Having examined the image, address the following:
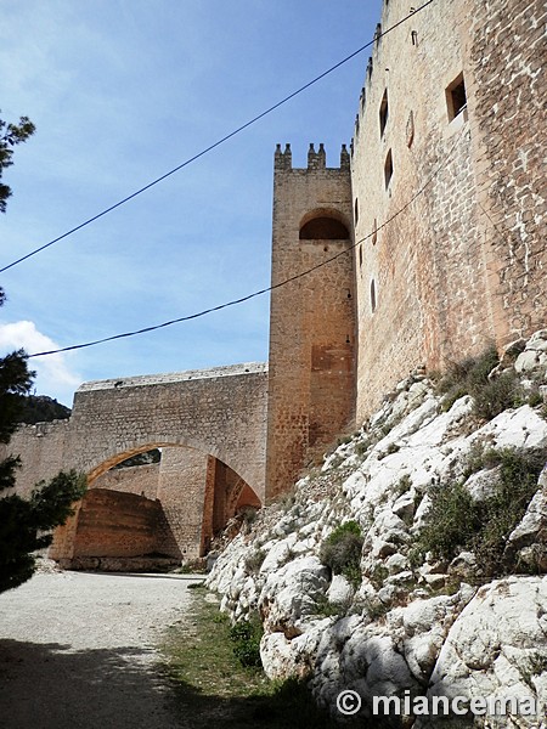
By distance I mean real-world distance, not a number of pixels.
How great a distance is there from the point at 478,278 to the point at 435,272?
108 centimetres

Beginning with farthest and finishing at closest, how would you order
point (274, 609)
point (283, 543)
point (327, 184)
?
1. point (327, 184)
2. point (283, 543)
3. point (274, 609)

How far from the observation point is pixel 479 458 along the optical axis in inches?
192

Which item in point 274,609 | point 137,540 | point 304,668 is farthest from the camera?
point 137,540

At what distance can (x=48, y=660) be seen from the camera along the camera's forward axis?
6176 millimetres

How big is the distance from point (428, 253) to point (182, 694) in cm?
720

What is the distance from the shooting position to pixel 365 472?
7.18 metres

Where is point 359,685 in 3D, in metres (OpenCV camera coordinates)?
(0.67, 2.51, 4.10)

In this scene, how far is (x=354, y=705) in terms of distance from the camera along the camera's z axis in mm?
4047

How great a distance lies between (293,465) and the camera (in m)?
15.2

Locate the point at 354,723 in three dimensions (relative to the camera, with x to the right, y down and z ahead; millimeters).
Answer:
(600, 2665, 3887)

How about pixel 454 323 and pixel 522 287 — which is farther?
pixel 454 323

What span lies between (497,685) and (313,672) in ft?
6.74

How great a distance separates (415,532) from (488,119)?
19.0ft

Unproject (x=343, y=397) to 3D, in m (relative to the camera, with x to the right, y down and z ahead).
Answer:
(2.08, 0.99, 15.56)

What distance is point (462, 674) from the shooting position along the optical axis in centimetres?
341

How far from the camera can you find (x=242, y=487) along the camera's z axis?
22984 millimetres

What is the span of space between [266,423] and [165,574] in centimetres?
830

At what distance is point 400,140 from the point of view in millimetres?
10844

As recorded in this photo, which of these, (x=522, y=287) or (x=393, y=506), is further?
(x=522, y=287)

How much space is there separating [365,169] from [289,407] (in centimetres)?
719

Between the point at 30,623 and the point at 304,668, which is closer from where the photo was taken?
the point at 304,668

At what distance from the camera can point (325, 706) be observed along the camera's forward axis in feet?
14.0
